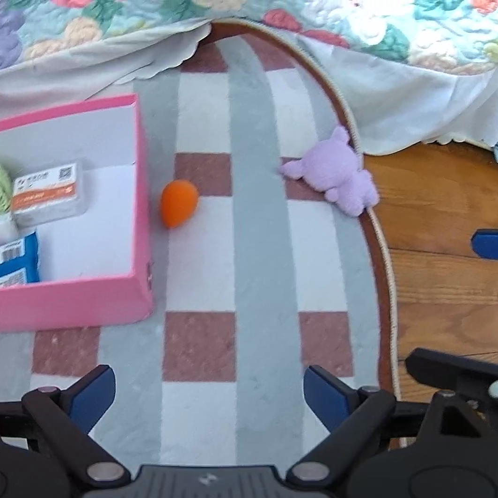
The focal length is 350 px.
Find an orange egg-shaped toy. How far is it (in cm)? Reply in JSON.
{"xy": [178, 203], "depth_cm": 35.1}
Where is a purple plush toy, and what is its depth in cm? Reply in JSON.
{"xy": [335, 180], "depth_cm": 37.2}
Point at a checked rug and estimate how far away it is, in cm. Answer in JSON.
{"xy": [263, 299], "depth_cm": 34.9}
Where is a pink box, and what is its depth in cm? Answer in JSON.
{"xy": [25, 307], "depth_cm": 26.5}
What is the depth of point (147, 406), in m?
0.309
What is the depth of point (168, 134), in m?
0.424
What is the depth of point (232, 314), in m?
0.343
